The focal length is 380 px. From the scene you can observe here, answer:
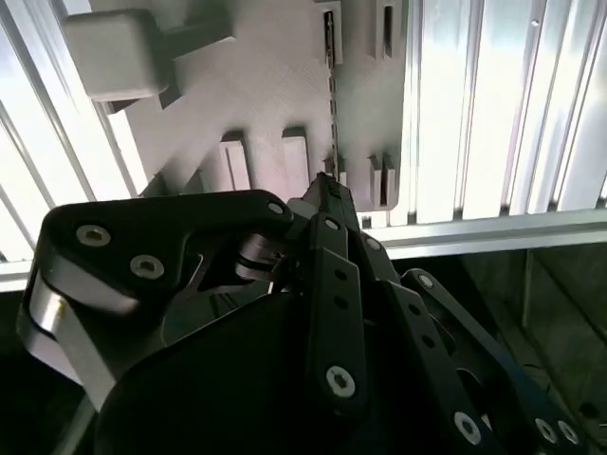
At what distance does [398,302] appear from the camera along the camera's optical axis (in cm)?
9.7

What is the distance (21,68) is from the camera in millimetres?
273

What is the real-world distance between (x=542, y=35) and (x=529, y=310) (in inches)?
51.22

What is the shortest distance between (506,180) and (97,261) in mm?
315

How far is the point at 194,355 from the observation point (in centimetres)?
6.6

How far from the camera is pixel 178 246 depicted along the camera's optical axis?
85 millimetres

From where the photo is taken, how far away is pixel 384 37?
23.3cm

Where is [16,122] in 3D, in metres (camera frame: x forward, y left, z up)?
(0.295, 0.227, 0.081)

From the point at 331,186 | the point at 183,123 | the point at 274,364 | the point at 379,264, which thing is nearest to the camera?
the point at 274,364

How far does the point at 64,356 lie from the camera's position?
0.275 ft

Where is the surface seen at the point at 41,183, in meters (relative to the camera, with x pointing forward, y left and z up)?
(0.323, 0.227, 0.036)

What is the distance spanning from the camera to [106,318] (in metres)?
0.074

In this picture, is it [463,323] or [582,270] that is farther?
[582,270]

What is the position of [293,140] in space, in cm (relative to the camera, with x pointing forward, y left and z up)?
(27.6, 0.6, 6.1)

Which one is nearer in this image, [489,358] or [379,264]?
[489,358]

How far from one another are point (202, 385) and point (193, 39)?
6.61 inches

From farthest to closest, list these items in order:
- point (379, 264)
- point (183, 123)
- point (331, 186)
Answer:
point (183, 123), point (331, 186), point (379, 264)

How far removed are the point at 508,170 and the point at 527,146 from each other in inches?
0.87

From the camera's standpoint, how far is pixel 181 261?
0.269 ft

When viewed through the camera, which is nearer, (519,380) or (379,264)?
(519,380)

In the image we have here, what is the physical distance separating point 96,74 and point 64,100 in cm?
18.8

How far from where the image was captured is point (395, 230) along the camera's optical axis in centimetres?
33.5

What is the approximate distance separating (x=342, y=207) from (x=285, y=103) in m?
0.151
